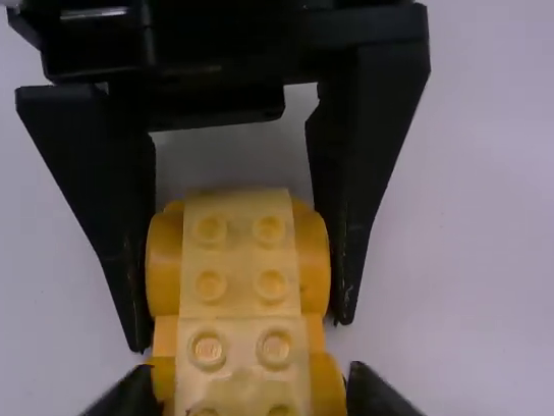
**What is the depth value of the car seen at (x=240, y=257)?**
Around 10.9 cm.

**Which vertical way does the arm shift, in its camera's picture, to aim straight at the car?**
Camera frame says up.

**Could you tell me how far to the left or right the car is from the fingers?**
0.3 cm to the left to line up with the car.

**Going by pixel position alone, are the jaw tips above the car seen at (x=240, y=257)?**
No.

